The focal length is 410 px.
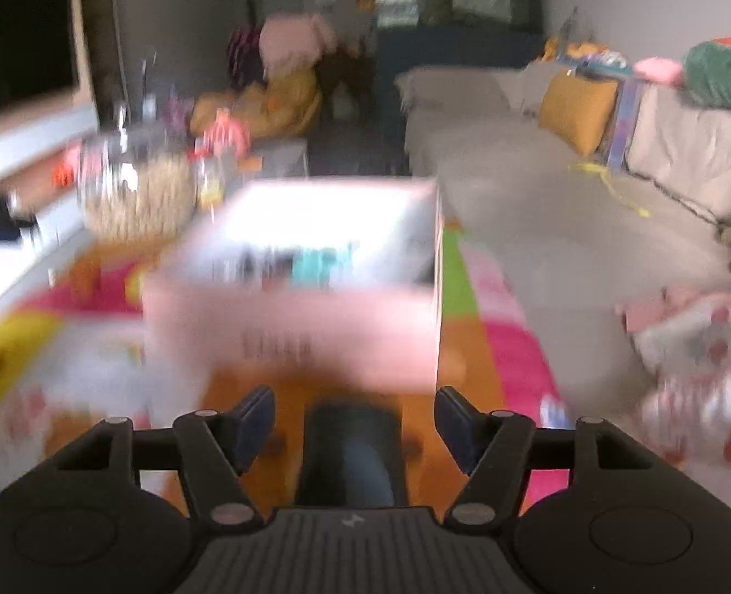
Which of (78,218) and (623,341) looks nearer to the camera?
(623,341)

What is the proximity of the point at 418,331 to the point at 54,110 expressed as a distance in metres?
2.87

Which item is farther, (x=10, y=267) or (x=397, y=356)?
(x=10, y=267)

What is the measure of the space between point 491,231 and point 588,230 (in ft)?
0.57

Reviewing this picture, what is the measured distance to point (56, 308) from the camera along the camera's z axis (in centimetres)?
35.0

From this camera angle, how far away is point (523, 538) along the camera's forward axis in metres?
0.05

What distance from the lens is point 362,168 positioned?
2.09m

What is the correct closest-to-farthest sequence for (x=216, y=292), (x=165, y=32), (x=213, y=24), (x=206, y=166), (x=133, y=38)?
(x=216, y=292), (x=206, y=166), (x=133, y=38), (x=165, y=32), (x=213, y=24)

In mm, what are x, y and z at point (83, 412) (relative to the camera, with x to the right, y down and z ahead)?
(-200, 83, 234)

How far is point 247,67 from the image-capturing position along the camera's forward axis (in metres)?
2.28

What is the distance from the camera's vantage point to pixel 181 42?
3.10 metres

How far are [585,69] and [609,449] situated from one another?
5.328 ft

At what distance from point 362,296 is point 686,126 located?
1.03m

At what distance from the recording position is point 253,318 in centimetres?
23.8

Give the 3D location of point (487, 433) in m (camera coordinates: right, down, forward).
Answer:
(0.031, 0.034, 0.096)

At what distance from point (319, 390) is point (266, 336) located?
0.05m

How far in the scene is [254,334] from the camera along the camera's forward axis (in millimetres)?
244

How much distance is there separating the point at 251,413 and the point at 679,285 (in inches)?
22.53

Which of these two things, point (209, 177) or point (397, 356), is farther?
point (209, 177)

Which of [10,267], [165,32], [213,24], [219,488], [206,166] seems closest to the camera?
[219,488]

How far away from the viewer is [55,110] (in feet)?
6.17

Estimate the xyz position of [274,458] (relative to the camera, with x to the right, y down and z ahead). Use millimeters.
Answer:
(-49, 89, 211)

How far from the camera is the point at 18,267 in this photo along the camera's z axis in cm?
162.9
